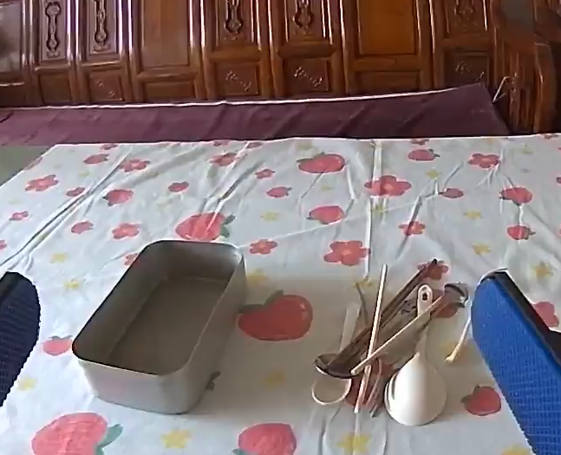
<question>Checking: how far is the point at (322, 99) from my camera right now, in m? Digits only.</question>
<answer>1.510</answer>
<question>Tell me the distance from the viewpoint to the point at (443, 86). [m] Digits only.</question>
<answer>1.474</answer>
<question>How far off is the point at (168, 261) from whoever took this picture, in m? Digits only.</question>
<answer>0.631</answer>
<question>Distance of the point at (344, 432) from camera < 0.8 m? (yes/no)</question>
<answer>Yes</answer>
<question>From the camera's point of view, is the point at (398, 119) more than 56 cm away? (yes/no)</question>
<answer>Yes</answer>
